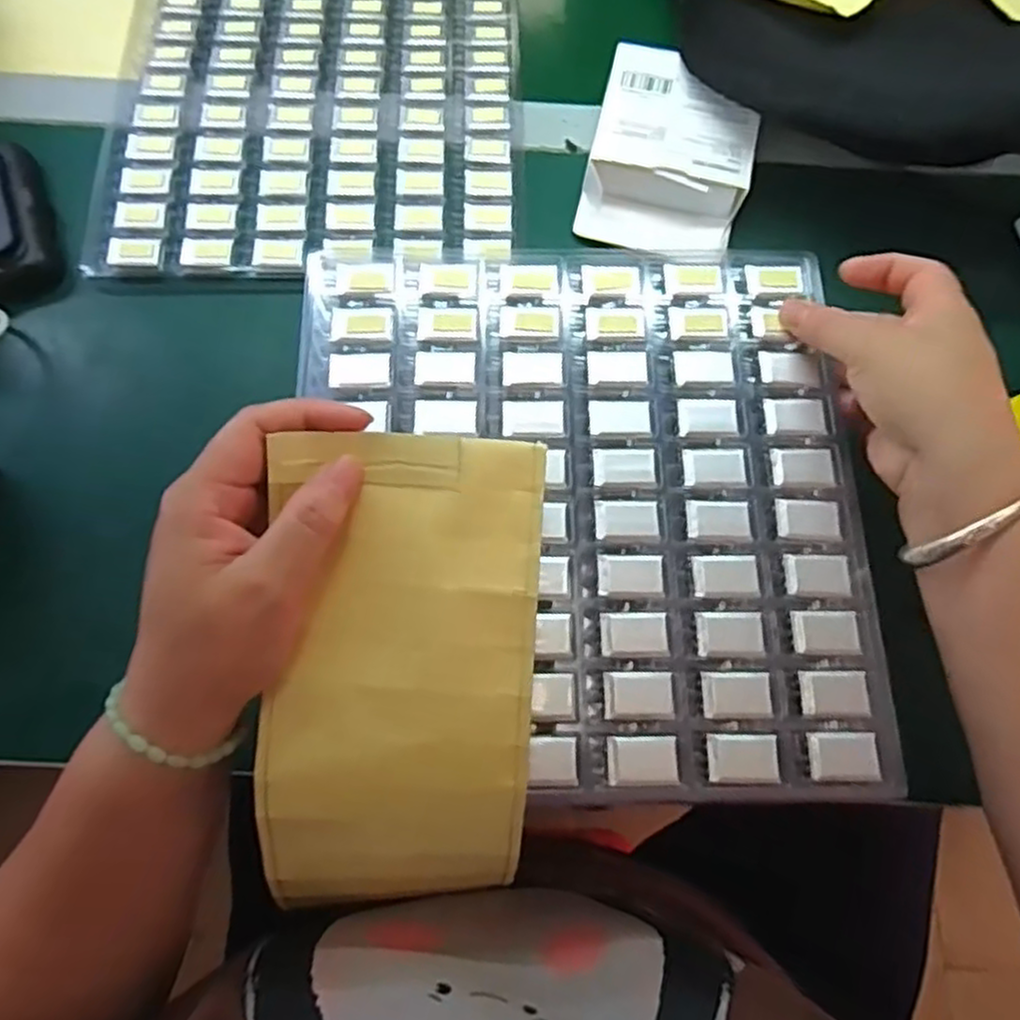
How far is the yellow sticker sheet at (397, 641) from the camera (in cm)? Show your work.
Opposite edges: (403, 433), (385, 900)
Physical size ≈ 19.4 cm
Size in pixels = √((403 − 385)² + (900 − 433)²) = 467 px
Focal length ≈ 740 px
Depth = focal length × physical size ÷ size in pixels = 740 × 19.4 ÷ 467 = 30.7 cm
